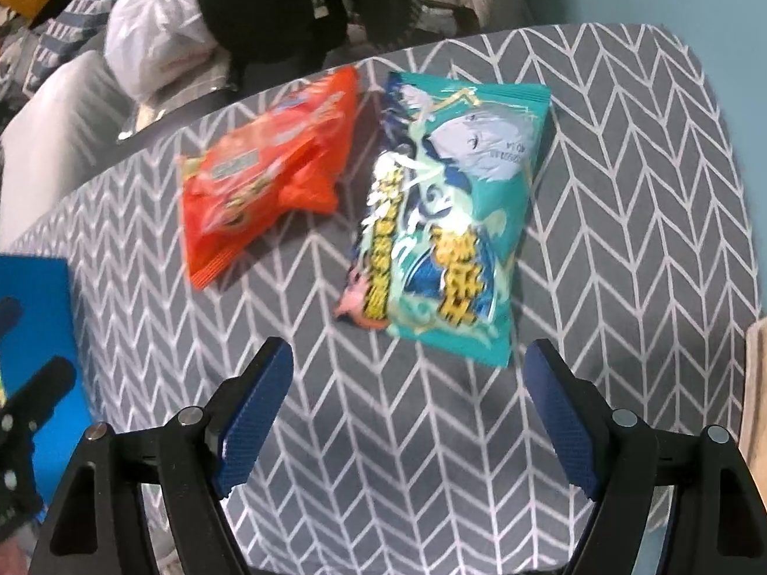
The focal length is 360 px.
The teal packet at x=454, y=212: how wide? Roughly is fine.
The true width of the teal packet at x=454, y=212 is 9 cm.
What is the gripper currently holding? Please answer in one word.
Nothing
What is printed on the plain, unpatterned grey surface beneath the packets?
It is not plain; it has white chevron-like lines.
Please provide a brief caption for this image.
Two snack packets before an open gripper
